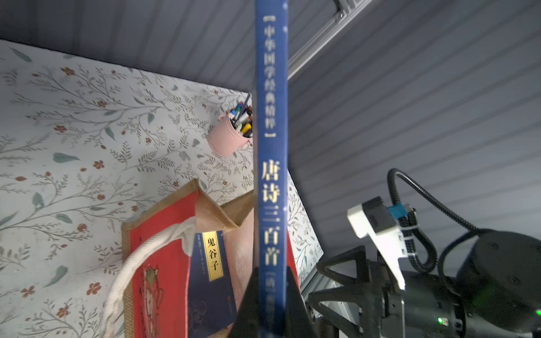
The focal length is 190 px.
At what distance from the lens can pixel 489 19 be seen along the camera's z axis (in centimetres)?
44.6

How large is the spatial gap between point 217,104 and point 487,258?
67.3cm

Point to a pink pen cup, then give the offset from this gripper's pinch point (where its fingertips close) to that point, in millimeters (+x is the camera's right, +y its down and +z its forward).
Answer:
(225, 140), offset (-124, -123, 435)

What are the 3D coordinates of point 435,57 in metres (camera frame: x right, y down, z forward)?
(0.445, -0.279, 0.509)

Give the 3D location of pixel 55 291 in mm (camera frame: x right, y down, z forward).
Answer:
(-307, 164, 270)

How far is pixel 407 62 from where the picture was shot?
54.6 cm

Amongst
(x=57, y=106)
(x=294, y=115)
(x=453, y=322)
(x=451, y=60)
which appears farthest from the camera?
(x=294, y=115)

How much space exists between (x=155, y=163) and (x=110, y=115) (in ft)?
0.424

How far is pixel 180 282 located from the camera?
195 mm

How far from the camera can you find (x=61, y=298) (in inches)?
10.73

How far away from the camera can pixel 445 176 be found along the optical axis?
528 millimetres

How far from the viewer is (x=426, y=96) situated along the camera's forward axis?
53.0 centimetres

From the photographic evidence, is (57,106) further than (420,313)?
Yes

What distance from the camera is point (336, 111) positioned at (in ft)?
2.235

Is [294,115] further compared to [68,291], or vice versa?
[294,115]

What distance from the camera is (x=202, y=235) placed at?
0.382m

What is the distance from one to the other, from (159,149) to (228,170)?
0.194m

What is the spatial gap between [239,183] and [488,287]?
1.707ft
